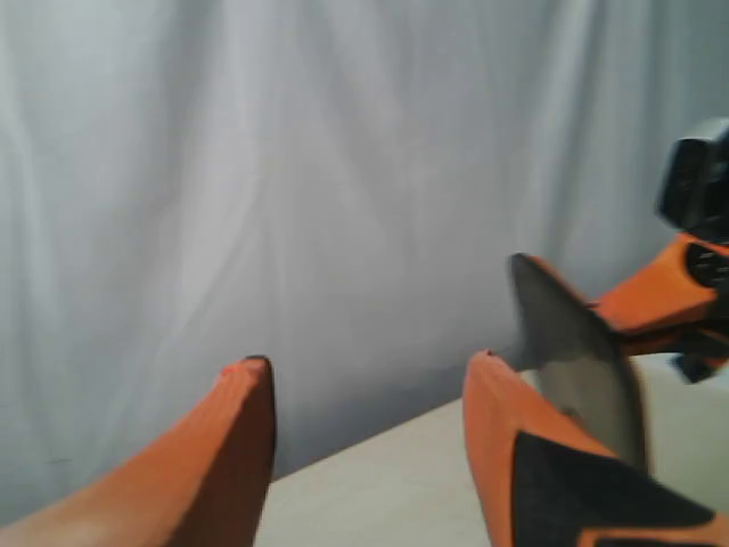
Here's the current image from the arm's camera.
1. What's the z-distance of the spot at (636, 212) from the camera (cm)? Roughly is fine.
About 116 cm from the camera.
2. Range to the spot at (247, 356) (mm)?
I'd estimate 766 mm.
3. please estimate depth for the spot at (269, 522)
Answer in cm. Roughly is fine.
64 cm from the camera.
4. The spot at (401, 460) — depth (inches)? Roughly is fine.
It's roughly 29 in from the lens.
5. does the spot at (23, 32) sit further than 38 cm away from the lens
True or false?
true
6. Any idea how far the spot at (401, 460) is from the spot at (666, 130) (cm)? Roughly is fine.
88 cm
